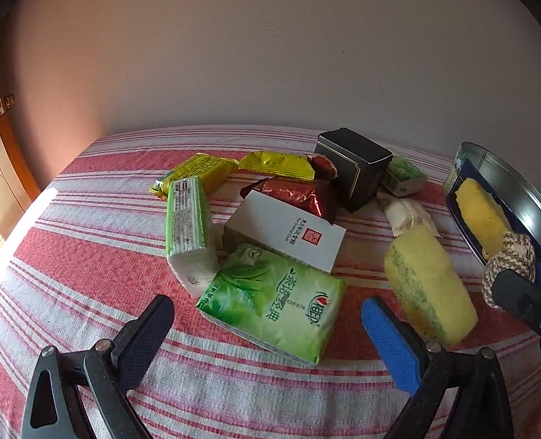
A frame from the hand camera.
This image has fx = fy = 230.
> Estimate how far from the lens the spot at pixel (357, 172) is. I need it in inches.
7.4 inches
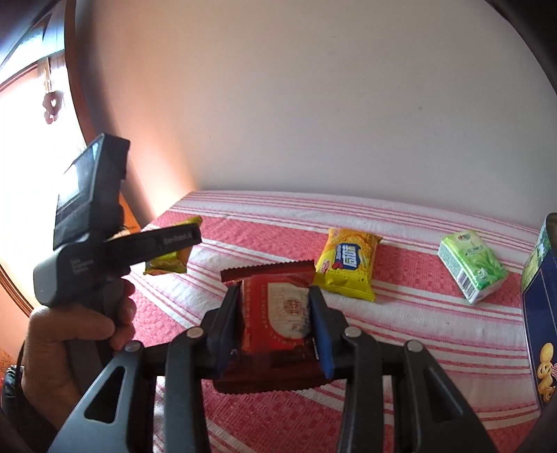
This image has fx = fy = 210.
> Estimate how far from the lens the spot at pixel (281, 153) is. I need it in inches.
13.5 inches
